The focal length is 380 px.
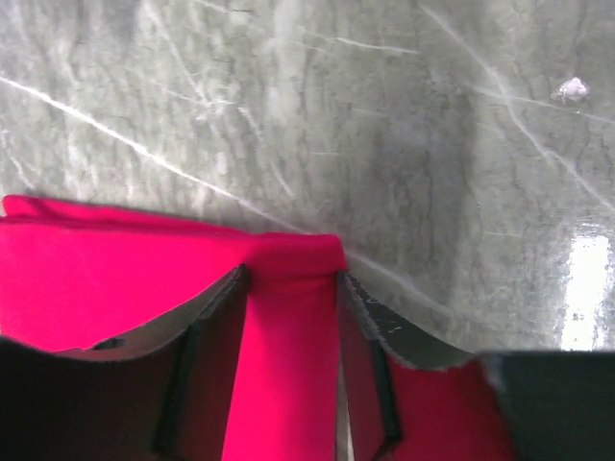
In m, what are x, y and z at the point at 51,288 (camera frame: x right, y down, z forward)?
(-0.147, 0.032, 0.215)

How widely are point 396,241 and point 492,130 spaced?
0.050 m

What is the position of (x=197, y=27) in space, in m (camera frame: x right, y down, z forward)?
(-0.048, -0.091, 0.166)

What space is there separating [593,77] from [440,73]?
0.143ft

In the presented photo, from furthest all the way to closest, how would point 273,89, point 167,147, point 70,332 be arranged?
point 70,332 → point 167,147 → point 273,89

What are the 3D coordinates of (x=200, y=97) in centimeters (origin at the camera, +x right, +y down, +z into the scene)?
(-4.8, -6.2, 17.1)

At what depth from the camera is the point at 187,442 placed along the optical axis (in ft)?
0.264

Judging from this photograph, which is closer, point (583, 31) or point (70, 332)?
point (583, 31)

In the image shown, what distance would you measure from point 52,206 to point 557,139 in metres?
0.251

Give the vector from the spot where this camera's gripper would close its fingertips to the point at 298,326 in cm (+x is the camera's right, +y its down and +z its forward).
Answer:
(0.3, 2.1, 0.6)

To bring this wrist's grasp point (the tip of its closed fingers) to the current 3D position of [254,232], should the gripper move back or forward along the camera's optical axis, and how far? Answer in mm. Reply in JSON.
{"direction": "forward", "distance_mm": 21}

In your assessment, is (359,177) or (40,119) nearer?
(359,177)

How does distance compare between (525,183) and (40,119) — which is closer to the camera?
(525,183)

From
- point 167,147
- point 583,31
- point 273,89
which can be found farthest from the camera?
point 167,147

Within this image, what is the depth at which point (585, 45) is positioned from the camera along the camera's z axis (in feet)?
0.359

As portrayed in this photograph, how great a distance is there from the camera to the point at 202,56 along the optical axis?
0.167 m

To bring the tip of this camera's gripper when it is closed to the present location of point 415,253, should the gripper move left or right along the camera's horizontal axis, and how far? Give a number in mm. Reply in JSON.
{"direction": "right", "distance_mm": 47}

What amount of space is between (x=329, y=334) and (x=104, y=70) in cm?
17.6

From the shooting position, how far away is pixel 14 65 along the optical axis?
226mm

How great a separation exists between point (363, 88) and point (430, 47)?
0.086 ft

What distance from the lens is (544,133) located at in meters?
0.117

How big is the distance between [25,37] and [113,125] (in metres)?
0.086

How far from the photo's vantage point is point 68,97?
0.210 m

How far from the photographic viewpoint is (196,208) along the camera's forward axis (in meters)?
0.183

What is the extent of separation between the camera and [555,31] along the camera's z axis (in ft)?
0.367

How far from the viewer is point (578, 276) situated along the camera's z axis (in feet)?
0.393

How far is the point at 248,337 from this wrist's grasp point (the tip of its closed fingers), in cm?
3.6
